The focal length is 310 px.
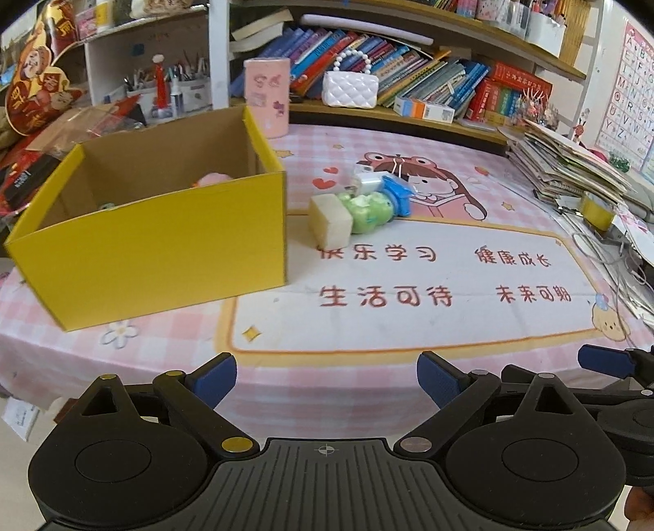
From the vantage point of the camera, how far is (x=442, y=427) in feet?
0.21

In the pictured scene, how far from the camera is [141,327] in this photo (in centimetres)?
24.0

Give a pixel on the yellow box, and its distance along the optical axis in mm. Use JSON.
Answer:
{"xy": [155, 253], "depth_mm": 214}

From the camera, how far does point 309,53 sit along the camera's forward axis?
0.57 metres

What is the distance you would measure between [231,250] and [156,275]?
0.229ft

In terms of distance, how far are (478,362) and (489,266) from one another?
0.480ft

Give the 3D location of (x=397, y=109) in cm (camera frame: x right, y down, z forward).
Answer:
(16.6, -41.7, 64.1)

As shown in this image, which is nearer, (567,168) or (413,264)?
(413,264)

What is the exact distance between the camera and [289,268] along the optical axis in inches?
12.09

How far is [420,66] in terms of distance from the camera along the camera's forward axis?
591 mm

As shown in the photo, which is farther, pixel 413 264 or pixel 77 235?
pixel 413 264

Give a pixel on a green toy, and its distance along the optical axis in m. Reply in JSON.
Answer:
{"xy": [370, 213], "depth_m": 0.334}

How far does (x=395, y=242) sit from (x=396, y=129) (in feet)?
1.48

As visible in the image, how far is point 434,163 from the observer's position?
0.54 m

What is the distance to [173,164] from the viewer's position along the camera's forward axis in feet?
1.16

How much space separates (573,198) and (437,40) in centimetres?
52.5

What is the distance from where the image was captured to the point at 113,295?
22.0 cm

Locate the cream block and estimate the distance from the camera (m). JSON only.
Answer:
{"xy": [330, 221], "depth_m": 0.302}

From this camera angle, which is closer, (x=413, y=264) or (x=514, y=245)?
(x=413, y=264)

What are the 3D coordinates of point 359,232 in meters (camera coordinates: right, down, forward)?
(0.035, -0.057, 0.344)

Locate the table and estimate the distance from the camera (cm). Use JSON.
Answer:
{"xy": [409, 327], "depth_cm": 26.9}
